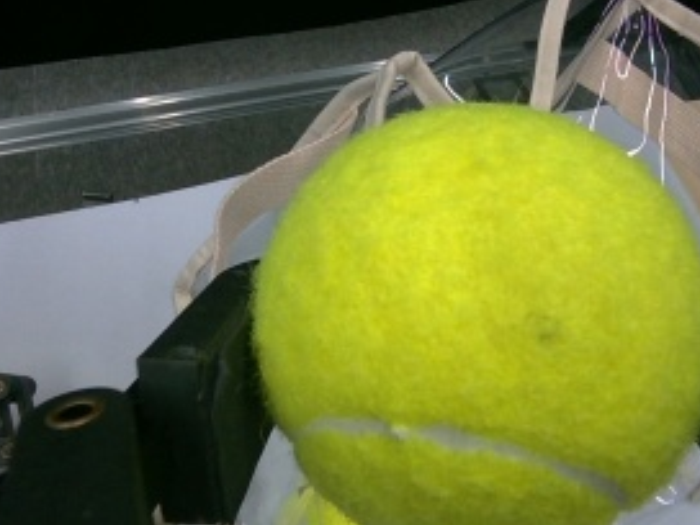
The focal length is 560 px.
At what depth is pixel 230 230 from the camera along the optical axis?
20.5 cm

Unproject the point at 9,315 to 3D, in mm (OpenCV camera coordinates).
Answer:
(-197, 31, 353)

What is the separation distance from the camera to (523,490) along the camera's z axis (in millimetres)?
59

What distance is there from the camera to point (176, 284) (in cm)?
35.1

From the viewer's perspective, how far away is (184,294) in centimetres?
34.7

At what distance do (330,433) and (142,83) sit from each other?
1.387 m

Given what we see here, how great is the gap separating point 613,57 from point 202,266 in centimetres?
25.4

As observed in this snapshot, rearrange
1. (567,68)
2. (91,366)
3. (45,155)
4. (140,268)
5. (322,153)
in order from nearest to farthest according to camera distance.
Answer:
(322,153)
(567,68)
(91,366)
(140,268)
(45,155)

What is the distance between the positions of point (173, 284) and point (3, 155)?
111.0cm

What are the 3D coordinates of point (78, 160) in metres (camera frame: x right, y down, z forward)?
(-0.559, -0.212, 1.239)

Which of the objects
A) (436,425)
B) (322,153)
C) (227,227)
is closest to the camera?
(436,425)

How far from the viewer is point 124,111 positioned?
4.161 ft

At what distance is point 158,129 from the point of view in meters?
1.266

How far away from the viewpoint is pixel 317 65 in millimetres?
1306

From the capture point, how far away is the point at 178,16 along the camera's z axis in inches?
49.24

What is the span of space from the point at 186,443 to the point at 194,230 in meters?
0.318

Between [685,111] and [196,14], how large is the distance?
1.200 meters

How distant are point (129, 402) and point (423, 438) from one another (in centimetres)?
3.6

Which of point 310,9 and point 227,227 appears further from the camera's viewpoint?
point 310,9

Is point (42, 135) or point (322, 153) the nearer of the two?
point (322, 153)

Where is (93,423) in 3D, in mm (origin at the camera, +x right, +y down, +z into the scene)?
(-29, 18, 67)

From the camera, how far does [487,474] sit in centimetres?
5.9

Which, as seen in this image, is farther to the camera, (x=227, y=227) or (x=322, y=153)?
(x=322, y=153)
